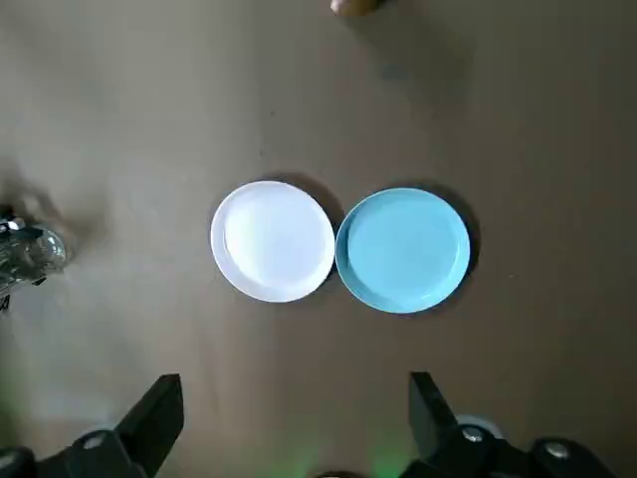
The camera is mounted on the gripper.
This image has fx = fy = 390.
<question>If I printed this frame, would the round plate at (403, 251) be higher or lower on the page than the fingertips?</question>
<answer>higher</answer>
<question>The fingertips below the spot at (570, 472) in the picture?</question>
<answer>no</answer>
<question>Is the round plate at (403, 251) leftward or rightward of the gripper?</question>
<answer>right</answer>
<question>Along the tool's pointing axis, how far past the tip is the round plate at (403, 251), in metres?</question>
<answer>about 0.393 metres</answer>
